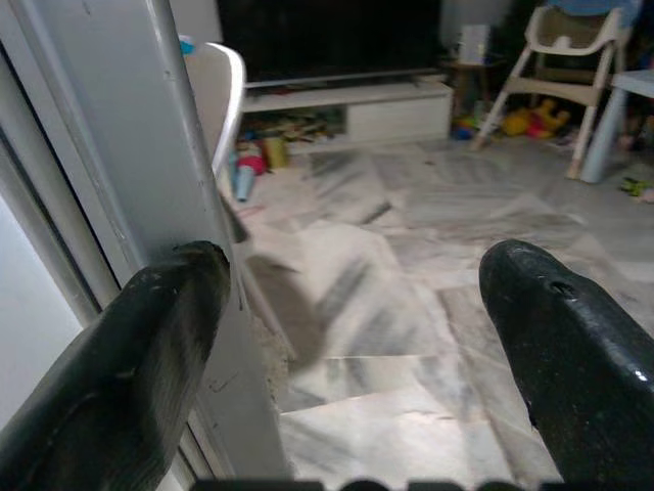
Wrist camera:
**Question:** How much distance separates the camera from the surface at (370, 312)? Reply in plain English.
**Answer:** It's roughly 122.8cm from the lens.

**Question:** Compare the surface at (461, 384) with the surface at (211, 398): which one is closer to the camera? Reply in plain English.
**Answer:** The surface at (211, 398) sits closer.

**Question:** which one is more distant the surface at (369, 322) or the surface at (144, 158)
Reply in plain English.
**Answer:** Farther: the surface at (369, 322)

